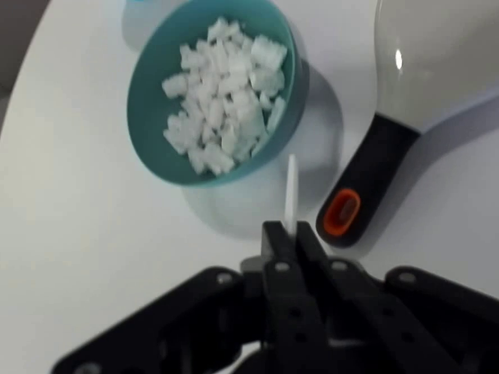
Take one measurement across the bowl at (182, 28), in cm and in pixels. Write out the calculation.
Actual size ~ 16.9 cm
Edges: (128, 93), (306, 93)
Size in pixels = 306 - 128 = 178 px
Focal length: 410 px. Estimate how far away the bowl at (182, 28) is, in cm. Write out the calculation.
Depth = focal length * actual size / size in pixels = 410 * 16.9 / 178 = 38.9 cm
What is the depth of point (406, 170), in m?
0.31
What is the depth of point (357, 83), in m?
0.34
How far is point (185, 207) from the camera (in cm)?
42.2
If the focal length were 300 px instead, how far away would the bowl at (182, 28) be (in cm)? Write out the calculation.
Depth = focal length * actual size / size in pixels = 300 * 16.9 / 178 = 28.5 cm
